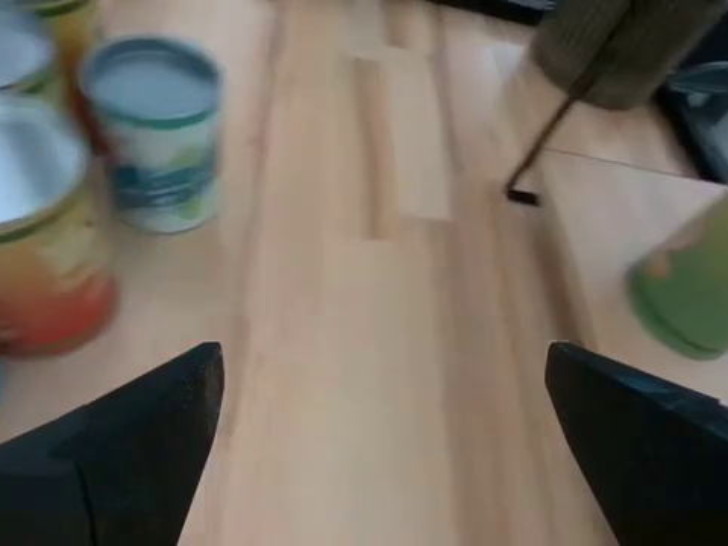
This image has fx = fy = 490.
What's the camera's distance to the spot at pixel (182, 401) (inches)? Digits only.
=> 3
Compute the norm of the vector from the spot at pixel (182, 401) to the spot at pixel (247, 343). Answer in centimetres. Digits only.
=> 18
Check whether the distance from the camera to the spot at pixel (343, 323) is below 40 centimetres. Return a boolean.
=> True
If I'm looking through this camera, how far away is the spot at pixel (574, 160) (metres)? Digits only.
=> 0.35
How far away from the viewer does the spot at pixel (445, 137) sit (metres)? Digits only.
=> 0.40
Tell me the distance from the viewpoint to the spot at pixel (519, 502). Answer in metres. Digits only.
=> 0.25
